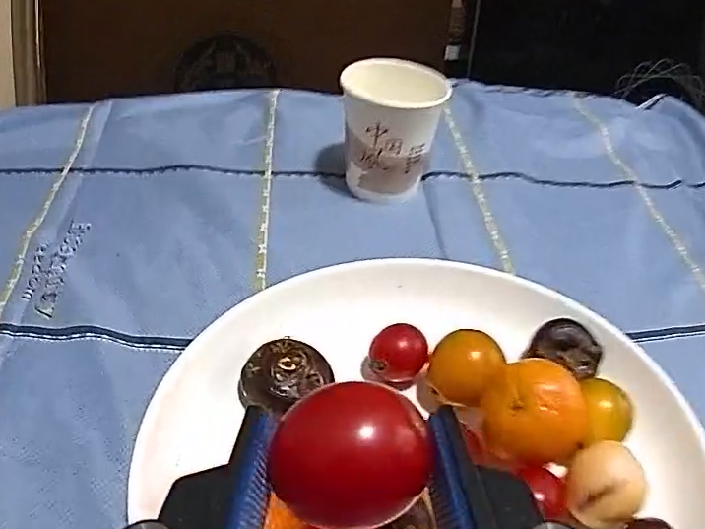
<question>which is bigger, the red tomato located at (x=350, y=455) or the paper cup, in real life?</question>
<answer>paper cup</answer>
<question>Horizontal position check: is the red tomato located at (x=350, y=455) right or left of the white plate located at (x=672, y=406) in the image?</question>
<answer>left</answer>
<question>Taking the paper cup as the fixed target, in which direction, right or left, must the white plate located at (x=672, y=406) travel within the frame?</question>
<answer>left</answer>
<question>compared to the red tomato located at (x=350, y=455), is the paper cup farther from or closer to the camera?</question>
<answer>farther</answer>
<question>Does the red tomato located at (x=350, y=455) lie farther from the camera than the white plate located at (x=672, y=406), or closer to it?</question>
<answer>closer</answer>
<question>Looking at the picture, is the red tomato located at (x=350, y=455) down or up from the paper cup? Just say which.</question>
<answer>down</answer>
